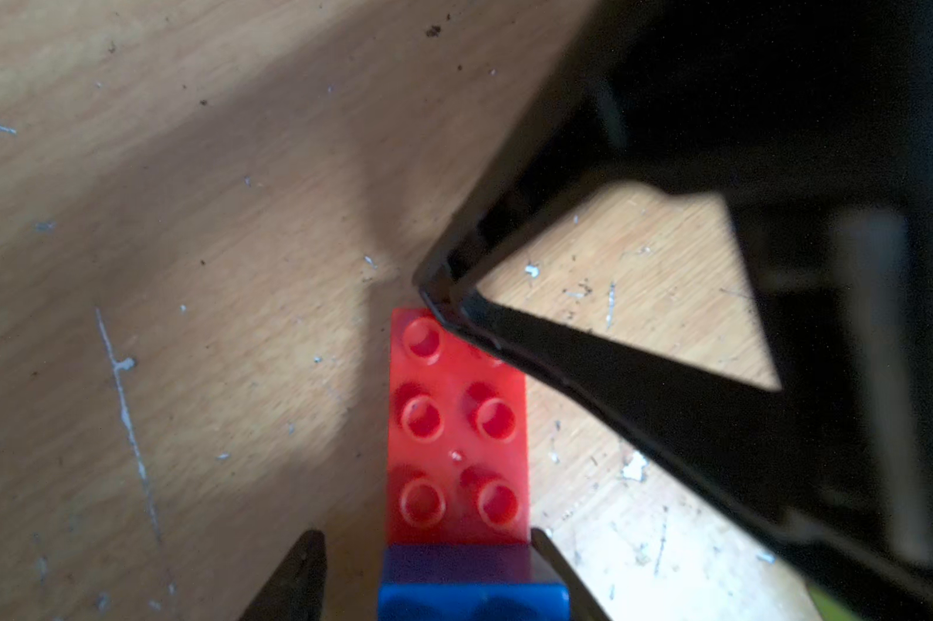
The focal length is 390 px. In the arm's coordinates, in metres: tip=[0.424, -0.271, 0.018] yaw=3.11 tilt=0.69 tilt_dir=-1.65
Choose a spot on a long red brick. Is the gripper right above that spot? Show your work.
Long red brick: pixel (456, 432)
Spot straight below the gripper: (414, 547)
Offset right in the image ≈ 0.009 m
Offset up in the image ≈ 0.026 m
Image right, in the arm's axes = (cos(yaw), sin(yaw)) = (cos(3.11), sin(3.11)) = (-1.000, 0.032)
Image up, in the arm's axes = (-sin(yaw), cos(yaw)) = (-0.032, -1.000)
Move = offset right × image right + offset up × image up = 0.009 × (-1.000, 0.032) + 0.026 × (-0.032, -1.000) = (-0.010, -0.026) m
Goal = tip + move = (0.424, -0.271) + (-0.010, -0.026) = (0.414, -0.297) m
Distance to move = √((-0.010)² + (-0.026)²) = 0.028 m
Lined up (within 0.02 m)? 0.028 ≥ 0.02, so no
